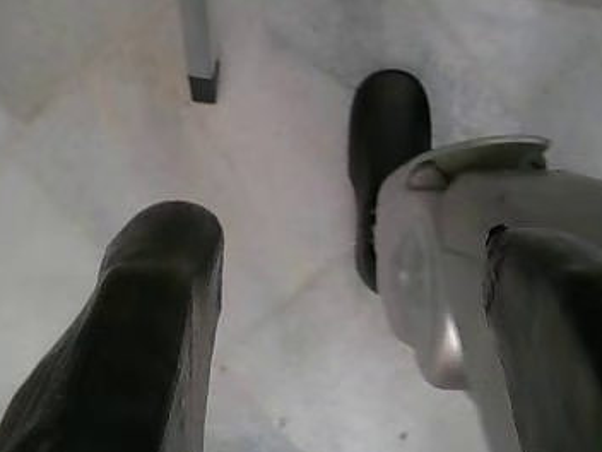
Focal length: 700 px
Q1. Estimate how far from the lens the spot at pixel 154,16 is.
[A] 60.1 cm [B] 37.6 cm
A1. [A]

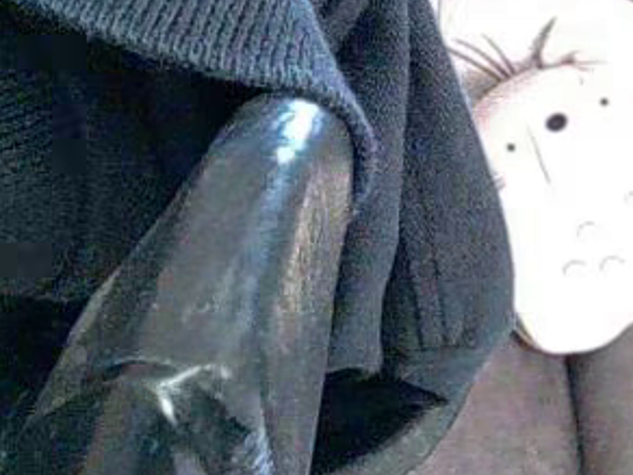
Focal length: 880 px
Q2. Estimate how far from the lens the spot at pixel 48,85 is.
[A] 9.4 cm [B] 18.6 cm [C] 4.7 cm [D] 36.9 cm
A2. [A]

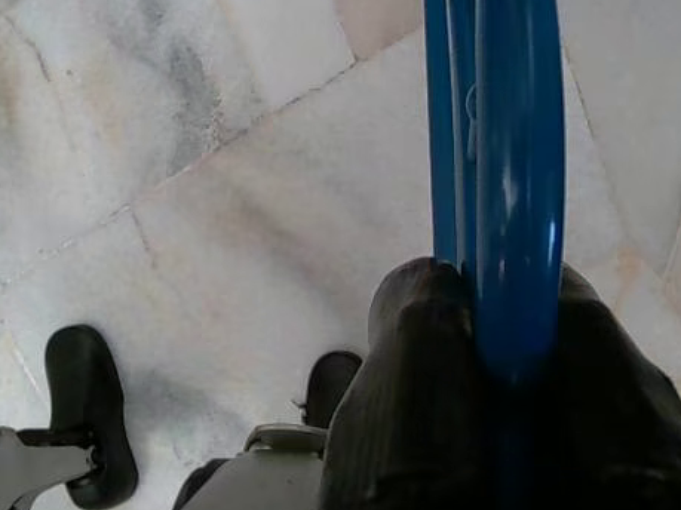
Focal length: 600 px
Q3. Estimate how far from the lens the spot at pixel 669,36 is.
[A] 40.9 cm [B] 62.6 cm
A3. [B]

